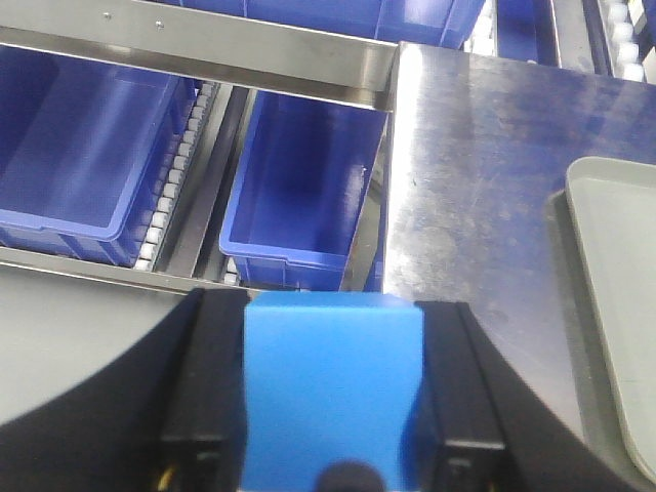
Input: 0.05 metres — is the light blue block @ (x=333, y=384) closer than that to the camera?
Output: No
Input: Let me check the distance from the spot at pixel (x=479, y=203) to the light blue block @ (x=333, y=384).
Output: 0.318 metres
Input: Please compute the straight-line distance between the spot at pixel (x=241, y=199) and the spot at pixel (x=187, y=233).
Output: 0.202 metres
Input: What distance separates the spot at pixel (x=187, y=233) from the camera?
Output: 1.009 metres
